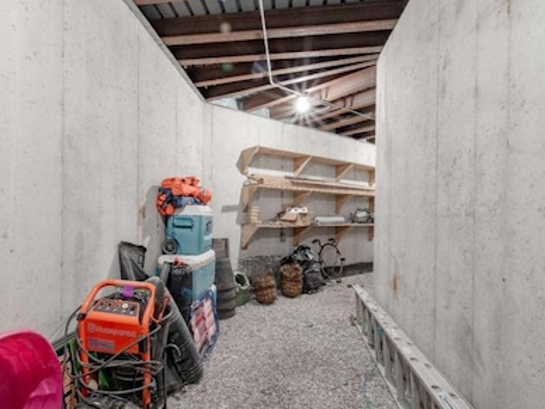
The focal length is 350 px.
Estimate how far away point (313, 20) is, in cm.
294.7
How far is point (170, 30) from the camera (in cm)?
308.6
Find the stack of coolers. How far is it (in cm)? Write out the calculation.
Pixel: (193, 270)
Edges: (184, 205), (202, 353)
Size in pixels = sqrt((202 - 184)^2 + (353 - 205)^2) = 149 px
Real size ≈ 132.7 cm
Depth = focal length * real size / size in pixels = 350 * 132.7 / 149 = 311.7 cm
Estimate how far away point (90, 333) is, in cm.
190.6
